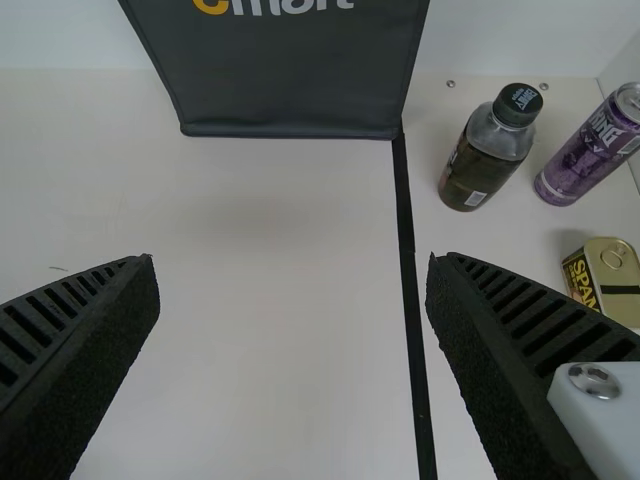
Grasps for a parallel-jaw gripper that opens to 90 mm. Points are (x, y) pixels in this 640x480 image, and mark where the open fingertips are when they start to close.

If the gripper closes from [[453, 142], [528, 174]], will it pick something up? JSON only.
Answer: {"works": false, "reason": "misses"}

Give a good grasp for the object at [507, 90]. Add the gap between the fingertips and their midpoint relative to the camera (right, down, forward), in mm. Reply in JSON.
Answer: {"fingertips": [[477, 91], [538, 149]], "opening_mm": 85, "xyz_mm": [183, -118, 383]}

